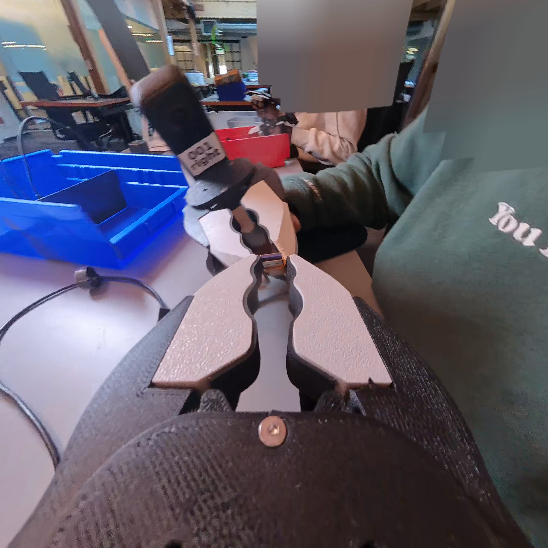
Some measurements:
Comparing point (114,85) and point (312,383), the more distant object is point (114,85).
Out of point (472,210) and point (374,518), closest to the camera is point (374,518).
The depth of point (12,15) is 365 cm.
